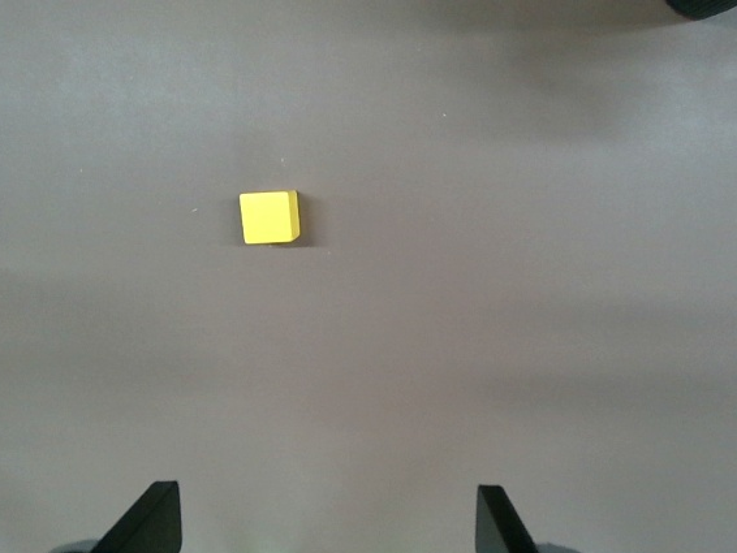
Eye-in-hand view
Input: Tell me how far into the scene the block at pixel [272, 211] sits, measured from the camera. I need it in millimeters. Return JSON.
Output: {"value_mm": 502}
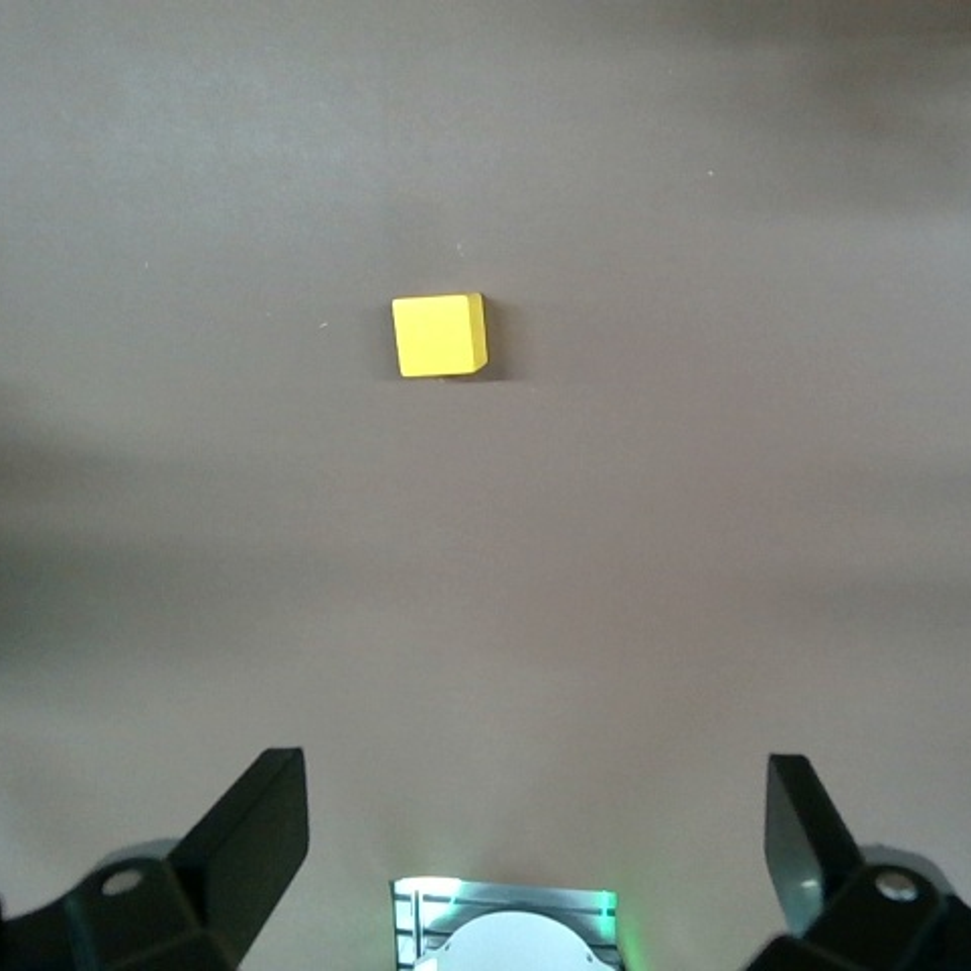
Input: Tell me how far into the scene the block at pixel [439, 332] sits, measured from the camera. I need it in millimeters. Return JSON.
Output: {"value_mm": 502}
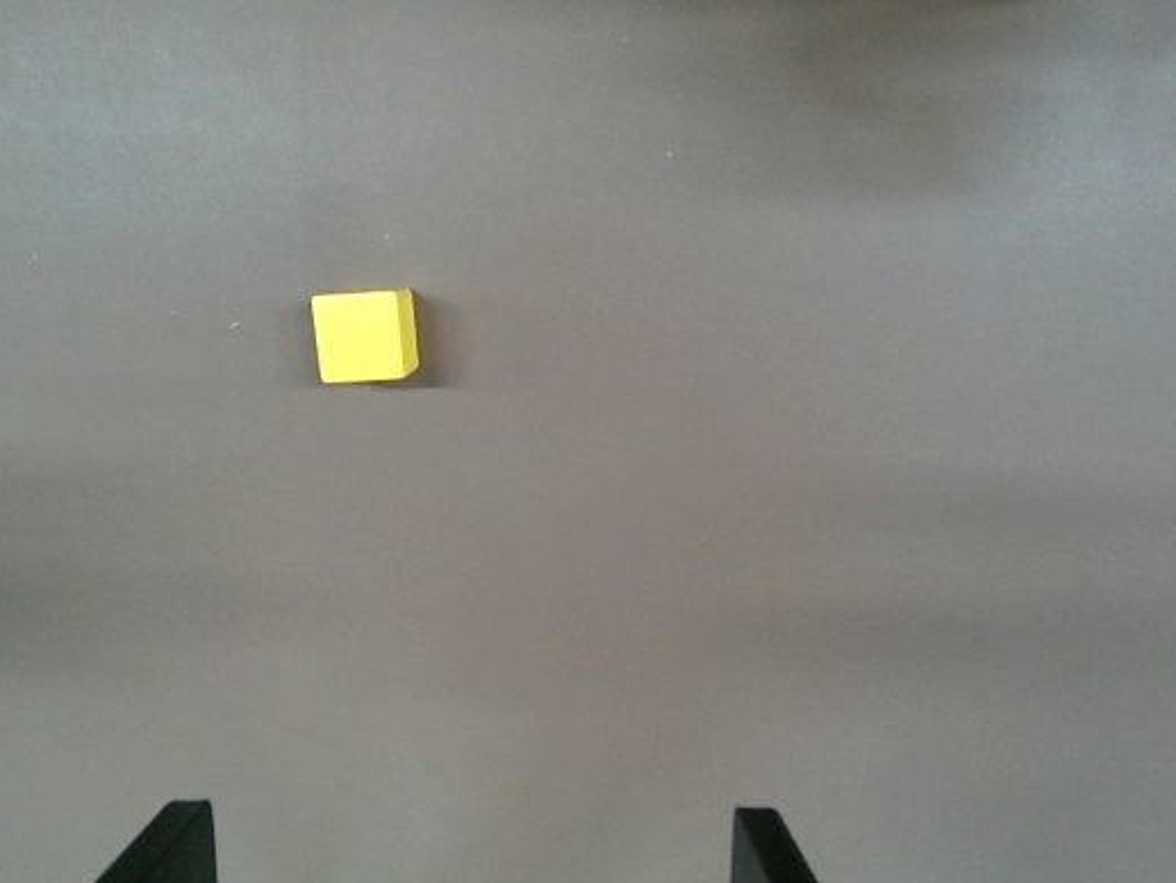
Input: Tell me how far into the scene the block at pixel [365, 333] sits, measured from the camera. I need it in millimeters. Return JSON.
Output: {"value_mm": 502}
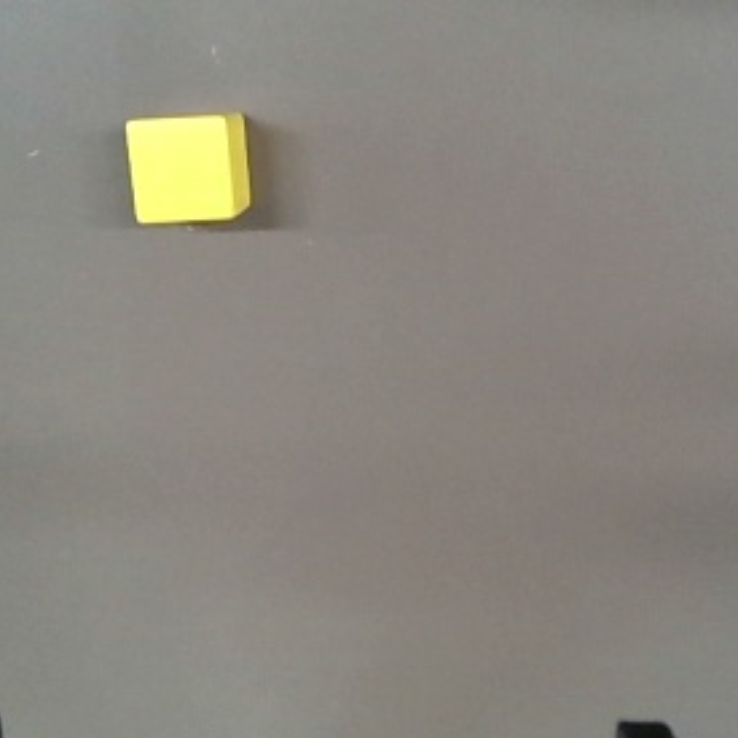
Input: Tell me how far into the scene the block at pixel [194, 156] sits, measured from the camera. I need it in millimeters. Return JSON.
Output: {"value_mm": 502}
